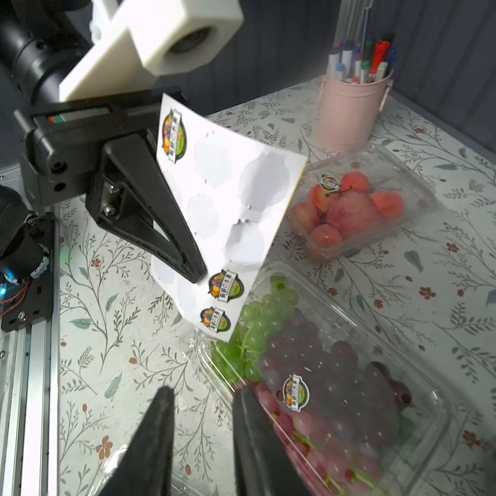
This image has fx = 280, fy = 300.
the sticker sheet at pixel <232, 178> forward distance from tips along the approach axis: 55 mm.
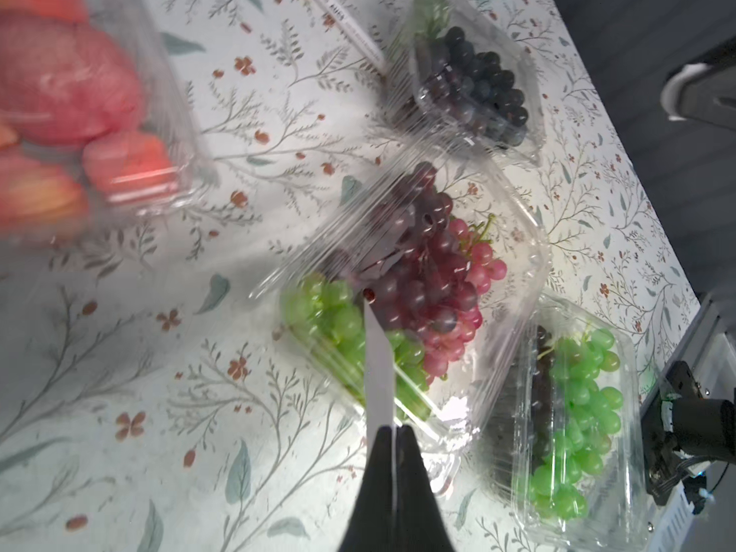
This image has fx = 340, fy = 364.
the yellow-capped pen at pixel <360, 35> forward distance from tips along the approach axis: 328 mm.
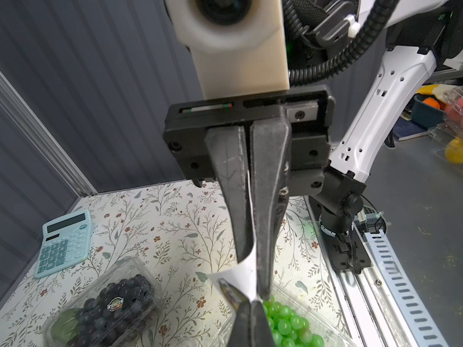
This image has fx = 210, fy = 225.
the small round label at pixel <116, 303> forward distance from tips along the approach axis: 178 mm.
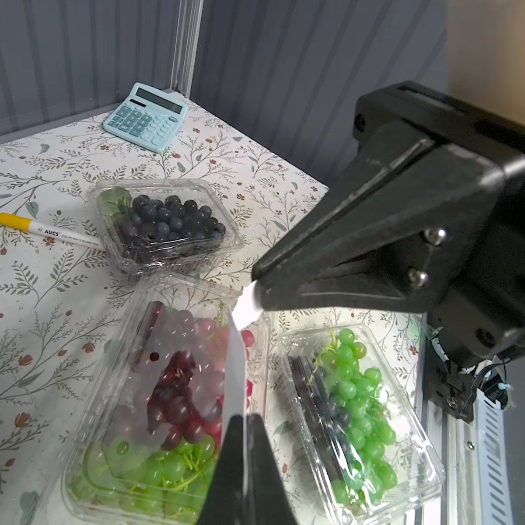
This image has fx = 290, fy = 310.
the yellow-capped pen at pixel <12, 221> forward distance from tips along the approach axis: 288 mm.
